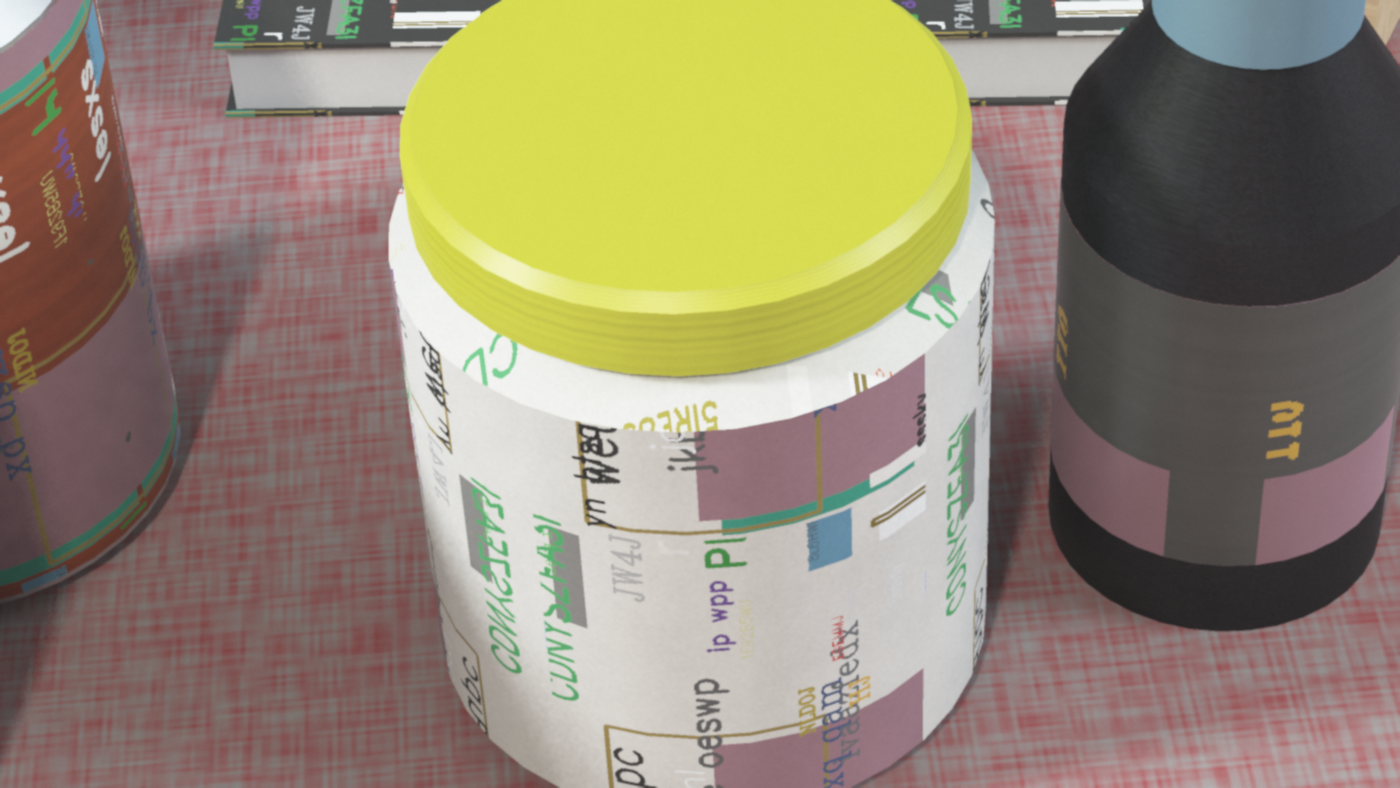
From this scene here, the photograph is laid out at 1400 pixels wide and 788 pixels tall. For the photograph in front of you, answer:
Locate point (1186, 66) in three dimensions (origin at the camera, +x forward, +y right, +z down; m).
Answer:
(0.482, 0.069, -0.046)

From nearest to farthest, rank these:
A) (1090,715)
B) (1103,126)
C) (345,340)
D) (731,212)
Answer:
(731,212), (1103,126), (1090,715), (345,340)

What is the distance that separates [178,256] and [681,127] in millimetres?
174

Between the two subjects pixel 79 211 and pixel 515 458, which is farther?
pixel 79 211

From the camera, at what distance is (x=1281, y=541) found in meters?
0.53

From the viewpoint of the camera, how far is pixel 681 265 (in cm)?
44.6

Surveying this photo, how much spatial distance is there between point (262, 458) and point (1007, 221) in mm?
140

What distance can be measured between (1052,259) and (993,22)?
50mm

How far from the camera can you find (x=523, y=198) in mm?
457

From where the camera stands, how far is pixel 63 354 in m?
0.53

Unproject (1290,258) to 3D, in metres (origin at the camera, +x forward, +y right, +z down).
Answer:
(0.485, 0.084, -0.019)

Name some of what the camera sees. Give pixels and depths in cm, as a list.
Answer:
- jar (699, 384): 45.3 cm

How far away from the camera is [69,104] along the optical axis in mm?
505

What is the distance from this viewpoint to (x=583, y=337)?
0.45 meters

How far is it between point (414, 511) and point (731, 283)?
5.36 inches

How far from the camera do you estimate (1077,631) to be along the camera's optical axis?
0.54 m

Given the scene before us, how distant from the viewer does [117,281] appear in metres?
0.53

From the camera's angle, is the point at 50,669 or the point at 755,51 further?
the point at 50,669
